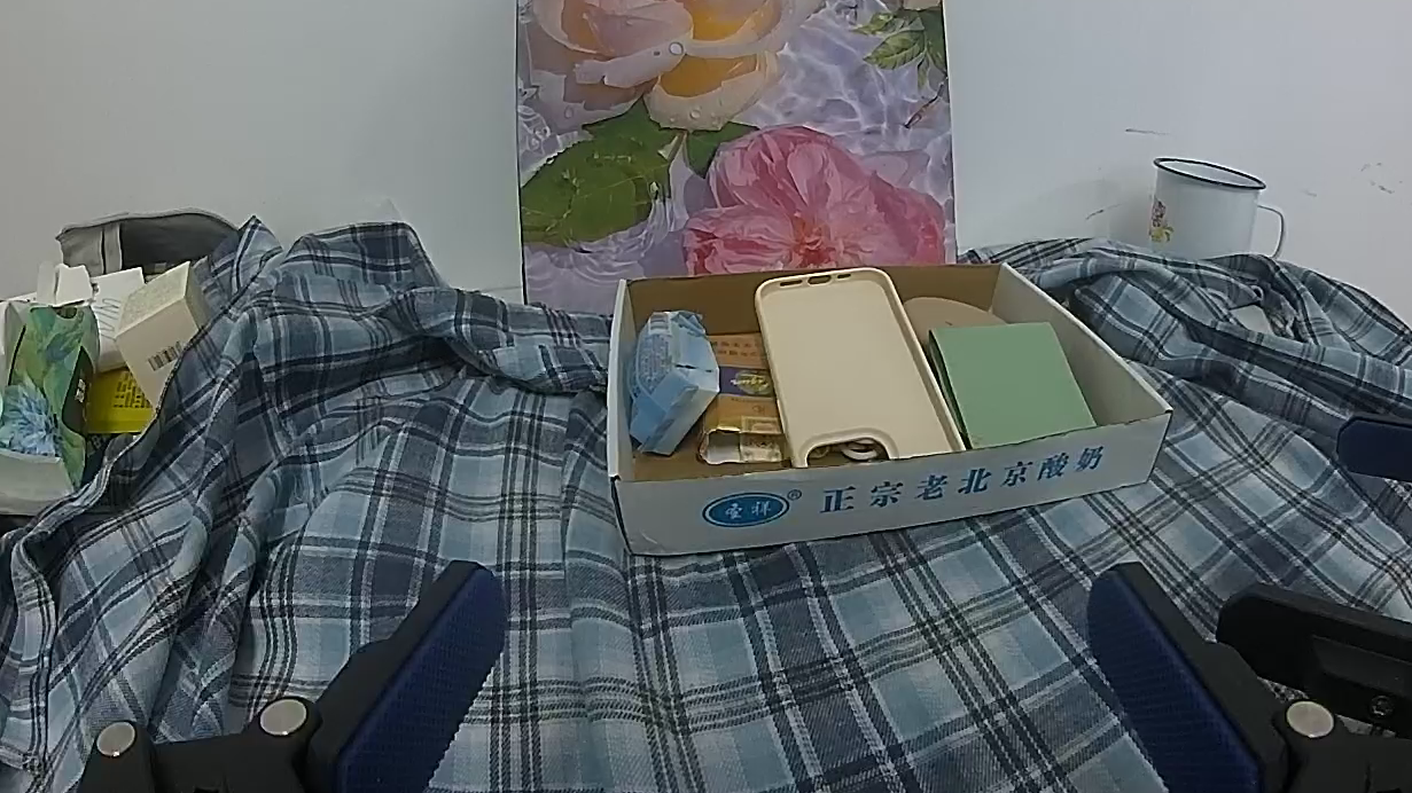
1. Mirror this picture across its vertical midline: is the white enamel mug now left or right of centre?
left
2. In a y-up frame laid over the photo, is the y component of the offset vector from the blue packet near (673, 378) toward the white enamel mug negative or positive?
positive
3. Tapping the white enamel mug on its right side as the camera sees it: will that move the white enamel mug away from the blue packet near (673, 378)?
no
